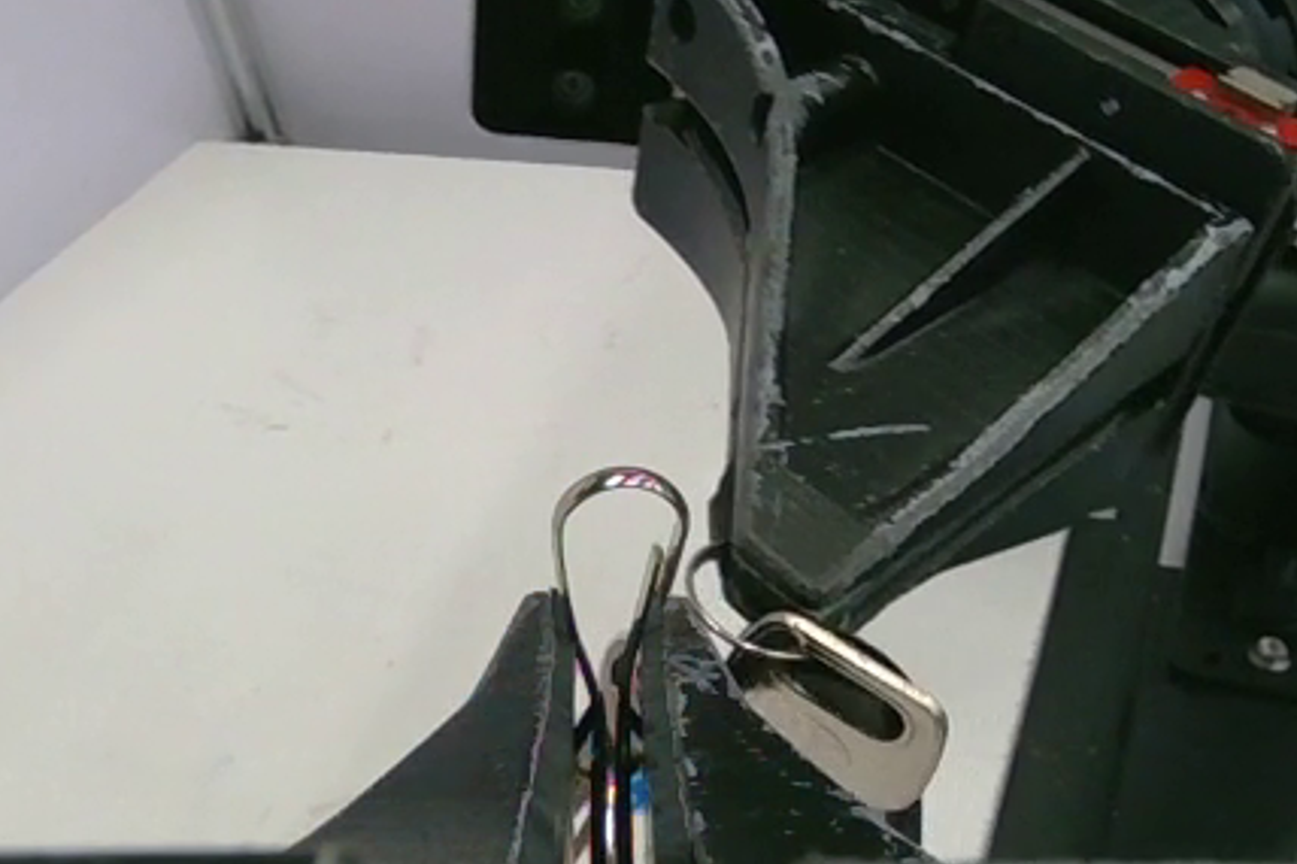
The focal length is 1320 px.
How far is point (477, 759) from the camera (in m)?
0.095
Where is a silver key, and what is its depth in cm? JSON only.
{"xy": [862, 723], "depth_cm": 13.8}
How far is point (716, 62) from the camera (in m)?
0.206
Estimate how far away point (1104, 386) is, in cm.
16.2
